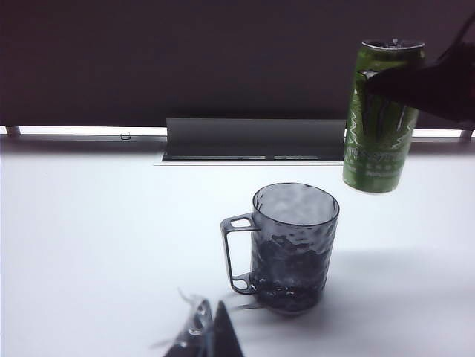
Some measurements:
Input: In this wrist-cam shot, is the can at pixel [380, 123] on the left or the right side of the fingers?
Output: right
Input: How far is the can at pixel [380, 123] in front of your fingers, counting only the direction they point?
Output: around 23.7 cm
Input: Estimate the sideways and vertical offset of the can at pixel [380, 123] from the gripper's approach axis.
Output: right by 13.4 cm, down by 2.7 cm
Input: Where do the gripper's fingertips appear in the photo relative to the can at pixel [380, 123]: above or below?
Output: below
